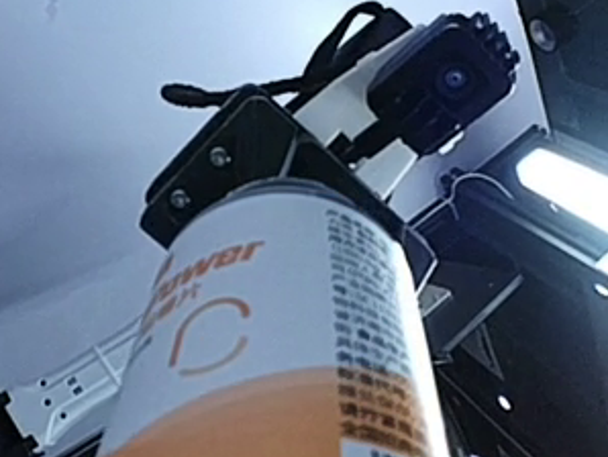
When pixel <92, 17> and pixel <527, 229> are compared by camera distance, the farther is pixel <527, 229>.
Weighing pixel <243, 317> against pixel <147, 227> for camera distance, the nearer is pixel <243, 317>.
The segment joining pixel <598, 82> and pixel <147, 227> has a length of 3625mm.
The distance between the lens and pixel <598, 82> is 3415mm.
The depth of pixel <29, 333> is 818mm.
Measured point to point, pixel <527, 229> and pixel <92, 17> are 568mm apart.
